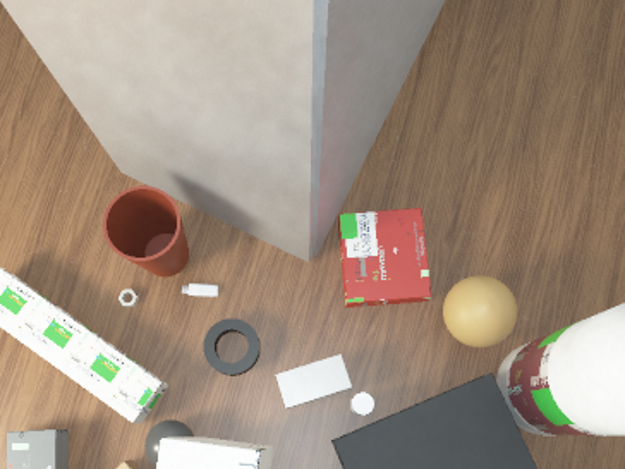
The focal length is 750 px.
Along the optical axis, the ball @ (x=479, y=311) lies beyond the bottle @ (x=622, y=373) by 202 mm.
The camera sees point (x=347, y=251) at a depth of 716 mm.
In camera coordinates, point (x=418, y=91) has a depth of 789 mm.
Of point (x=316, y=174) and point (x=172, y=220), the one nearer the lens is point (x=316, y=174).
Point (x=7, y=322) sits 685 mm from the camera.
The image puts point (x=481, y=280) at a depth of 680 mm.
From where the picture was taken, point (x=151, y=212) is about 689 mm away.
